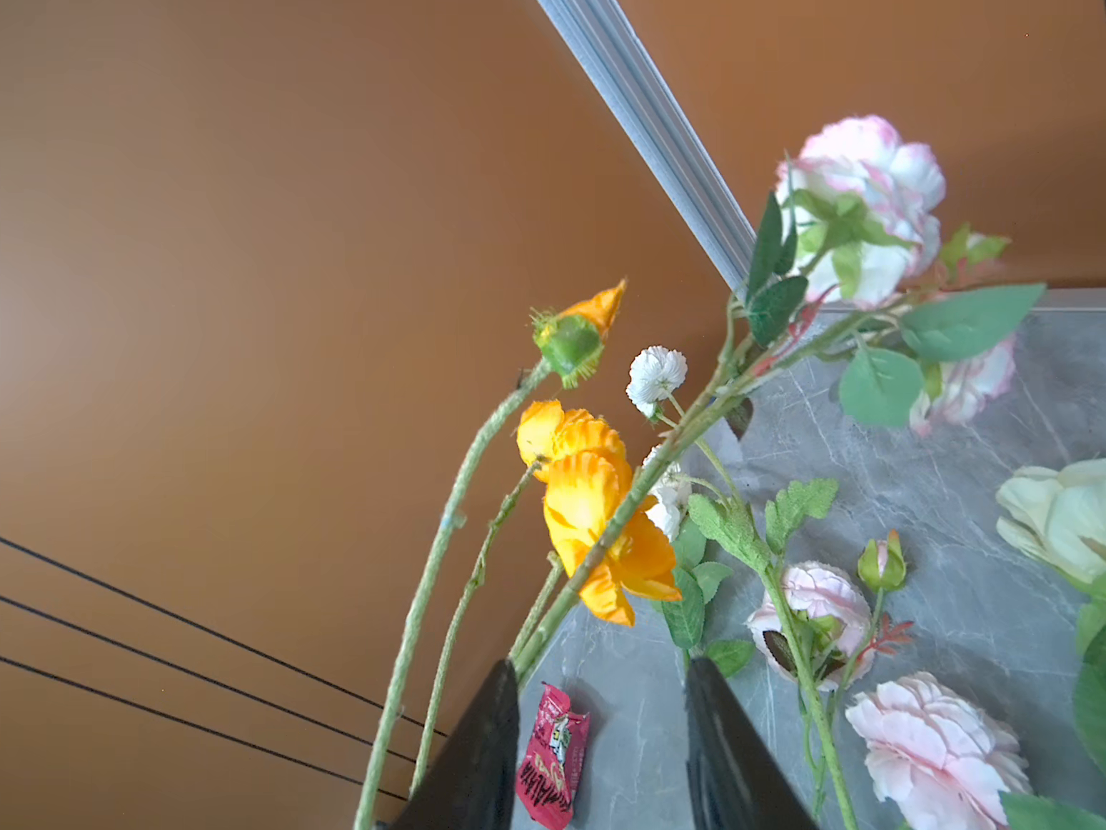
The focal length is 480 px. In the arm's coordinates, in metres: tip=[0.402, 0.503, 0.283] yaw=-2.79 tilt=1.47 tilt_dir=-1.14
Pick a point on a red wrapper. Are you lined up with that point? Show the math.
Red wrapper: at (552, 763)
Where the gripper would land if lowered straight down: below the image
Offset right in the image ~ -0.251 m
Offset up in the image ~ 0.123 m
Image right, in the arm's axes = (cos(yaw), sin(yaw)) = (cos(-2.79), sin(-2.79)) = (-0.939, -0.344)
Image up, in the arm's axes = (-sin(yaw), cos(yaw)) = (0.344, -0.939)
Move = offset right * image right + offset up * image up = -0.251 * (-0.939, -0.344) + 0.123 * (0.344, -0.939) = (0.278, -0.029) m
New position = tip + move = (0.402, 0.503) + (0.278, -0.029) = (0.680, 0.474) m
Distance to move = sqrt(0.278**2 + (-0.029)**2) = 0.280 m
Lined up (within 0.02 m)? 0.280 >= 0.02, so no
